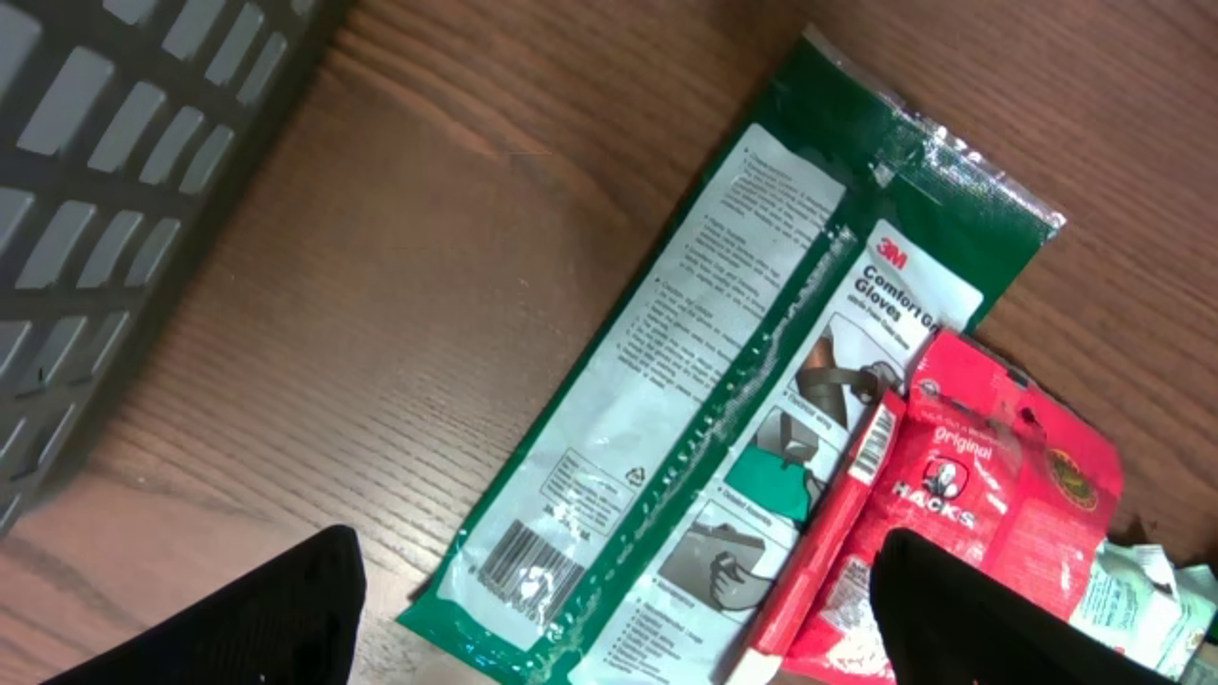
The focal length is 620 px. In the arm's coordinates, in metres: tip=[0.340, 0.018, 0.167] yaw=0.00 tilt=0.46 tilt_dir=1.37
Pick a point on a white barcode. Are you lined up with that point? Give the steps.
White barcode: at (530, 573)
Spot straight below the gripper: (572, 420)
Offset right in the picture: about -0.017 m
Offset up in the picture: about -0.064 m
Picture right, in the arm's axes = (cos(yaw), sin(yaw)) = (cos(0.00), sin(0.00)) = (1.000, 0.000)
Picture up, in the arm's axes = (-sin(yaw), cos(yaw)) = (0.000, 1.000)
Move = offset right * picture right + offset up * picture up = -0.017 * (1.000, 0.000) + (-0.064) * (0.000, 1.000) = (-0.017, -0.064) m
Target = tip + move = (0.340, 0.018) + (-0.017, -0.064) = (0.323, -0.046) m
Length of the move = sqrt((-0.017)^2 + (-0.064)^2) = 0.066 m
Lined up (within 0.02 m)? 0.066 >= 0.02, so no
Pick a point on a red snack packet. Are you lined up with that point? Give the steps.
Red snack packet: at (1000, 476)
Spot straight below the gripper: (572, 420)
Offset right in the picture: about 0.171 m
Offset up in the picture: about -0.020 m
Picture right, in the arm's axes = (cos(yaw), sin(yaw)) = (cos(0.00), sin(0.00)) = (1.000, 0.000)
Picture up, in the arm's axes = (-sin(yaw), cos(yaw)) = (0.000, 1.000)
Move = offset right * picture right + offset up * picture up = 0.171 * (1.000, 0.000) + (-0.020) * (0.000, 1.000) = (0.171, -0.020) m
Target = tip + move = (0.340, 0.018) + (0.171, -0.020) = (0.511, -0.002) m
Length of the move = sqrt(0.171^2 + (-0.020)^2) = 0.172 m
Lined up (within 0.02 m)? 0.172 >= 0.02, so no
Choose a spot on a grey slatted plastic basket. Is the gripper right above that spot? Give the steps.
Grey slatted plastic basket: at (149, 84)
Spot straight below the gripper: (572, 420)
Offset right in the picture: about -0.114 m
Offset up in the picture: about 0.100 m
Picture right, in the arm's axes = (cos(yaw), sin(yaw)) = (cos(0.00), sin(0.00)) = (1.000, 0.000)
Picture up, in the arm's axes = (-sin(yaw), cos(yaw)) = (0.000, 1.000)
Move = offset right * picture right + offset up * picture up = -0.114 * (1.000, 0.000) + 0.100 * (0.000, 1.000) = (-0.114, 0.100) m
Target = tip + move = (0.340, 0.018) + (-0.114, 0.100) = (0.226, 0.118) m
Length of the move = sqrt((-0.114)^2 + 0.100^2) = 0.152 m
Lined up (within 0.02 m)? 0.152 >= 0.02, so no
